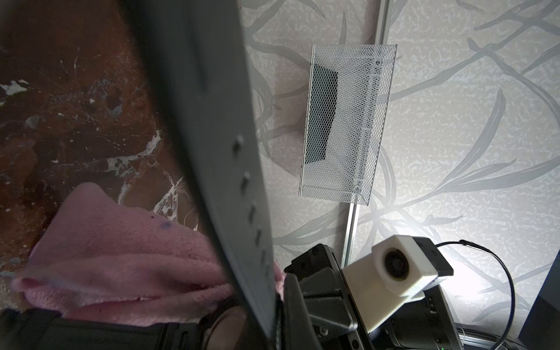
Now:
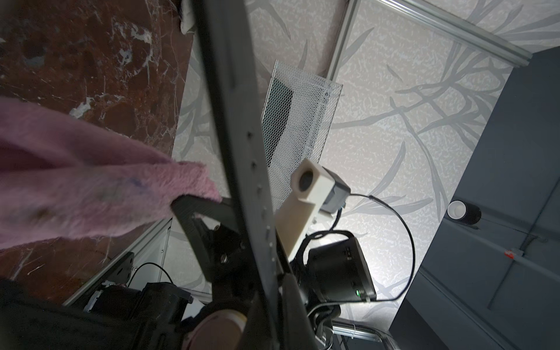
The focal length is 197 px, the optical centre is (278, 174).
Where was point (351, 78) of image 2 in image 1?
[407, 34]
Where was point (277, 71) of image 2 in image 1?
[316, 56]
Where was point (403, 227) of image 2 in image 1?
[519, 202]
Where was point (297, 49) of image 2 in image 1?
[335, 25]
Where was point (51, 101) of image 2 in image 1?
[132, 140]
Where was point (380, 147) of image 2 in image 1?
[463, 106]
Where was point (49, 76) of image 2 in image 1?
[127, 120]
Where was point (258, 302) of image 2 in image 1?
on the gripper
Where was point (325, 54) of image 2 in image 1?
[368, 18]
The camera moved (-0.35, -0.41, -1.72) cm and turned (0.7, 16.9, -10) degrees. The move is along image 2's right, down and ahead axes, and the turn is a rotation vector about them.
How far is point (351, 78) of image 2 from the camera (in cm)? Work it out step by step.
Match in image 1: (407, 34)
Lens distortion: small, but non-square pixels can throw off triangulation
Estimated depth: about 60.5 cm
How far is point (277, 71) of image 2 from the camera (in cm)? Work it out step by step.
Match in image 1: (316, 56)
Lens distortion: small, but non-square pixels can throw off triangulation
Estimated depth: about 47.1 cm
